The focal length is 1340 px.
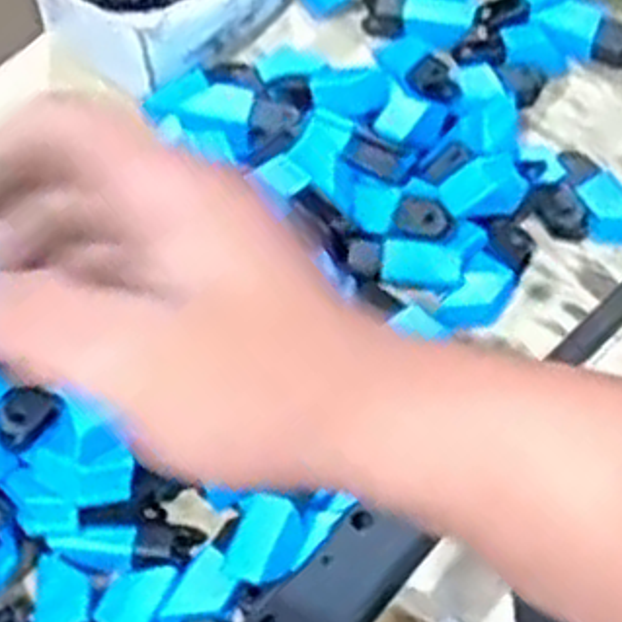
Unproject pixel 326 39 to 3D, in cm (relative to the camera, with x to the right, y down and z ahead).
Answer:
(1.3, -21.0, 106.8)

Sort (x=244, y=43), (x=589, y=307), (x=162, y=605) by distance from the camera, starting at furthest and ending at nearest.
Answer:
1. (x=244, y=43)
2. (x=589, y=307)
3. (x=162, y=605)

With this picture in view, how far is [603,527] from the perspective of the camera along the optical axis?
0.352m

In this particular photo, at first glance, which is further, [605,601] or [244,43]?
[244,43]

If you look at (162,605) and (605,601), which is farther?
(162,605)

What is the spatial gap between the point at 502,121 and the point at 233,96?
0.623 feet

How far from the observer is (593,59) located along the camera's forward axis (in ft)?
3.372

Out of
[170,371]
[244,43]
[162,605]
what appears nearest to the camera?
[170,371]

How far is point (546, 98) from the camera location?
101.4 centimetres

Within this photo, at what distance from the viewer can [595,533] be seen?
35.2 cm

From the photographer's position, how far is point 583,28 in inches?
40.42

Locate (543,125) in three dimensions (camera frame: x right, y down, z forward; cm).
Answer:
(17.2, -13.6, 100.1)

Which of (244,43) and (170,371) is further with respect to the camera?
(244,43)

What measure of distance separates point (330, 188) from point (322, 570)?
1.444 feet

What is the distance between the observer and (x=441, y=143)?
3.082 feet

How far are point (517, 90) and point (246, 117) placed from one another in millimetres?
212

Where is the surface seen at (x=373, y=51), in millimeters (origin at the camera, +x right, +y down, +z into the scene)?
(48, -198, 1050)

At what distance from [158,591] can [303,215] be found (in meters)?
0.259

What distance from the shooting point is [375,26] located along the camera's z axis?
1.063 m

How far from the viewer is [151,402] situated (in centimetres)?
34.4

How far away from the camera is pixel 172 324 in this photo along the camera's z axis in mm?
341

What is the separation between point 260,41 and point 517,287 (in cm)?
30.5

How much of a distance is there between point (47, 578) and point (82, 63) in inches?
17.11
